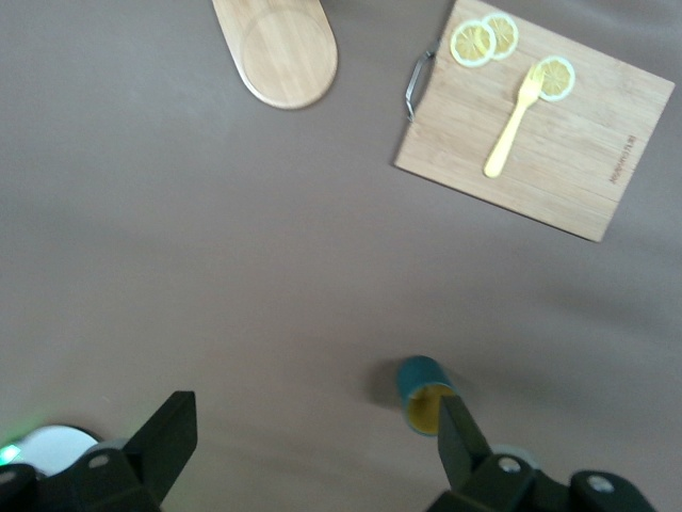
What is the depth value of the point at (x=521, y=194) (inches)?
23.4 in

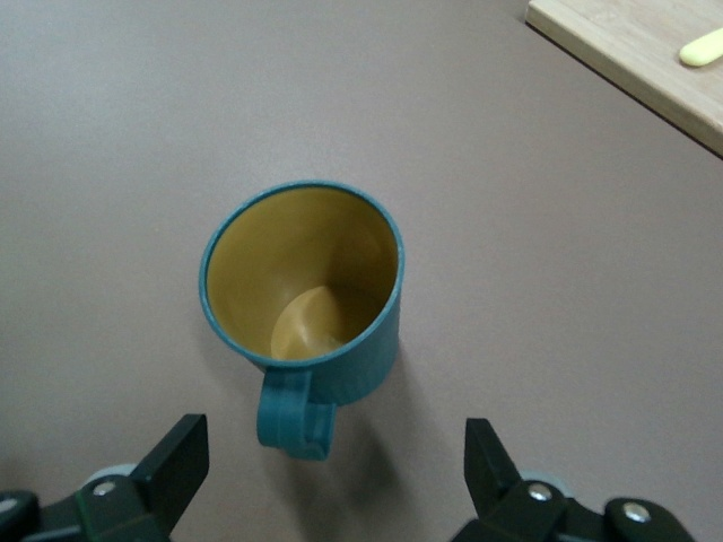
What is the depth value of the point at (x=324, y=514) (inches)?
8.4 in

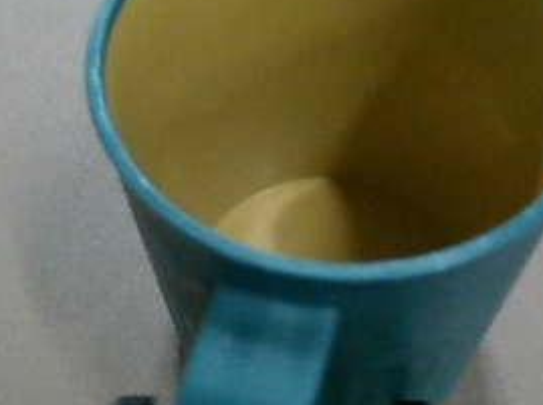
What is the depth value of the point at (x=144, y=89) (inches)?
5.7 in

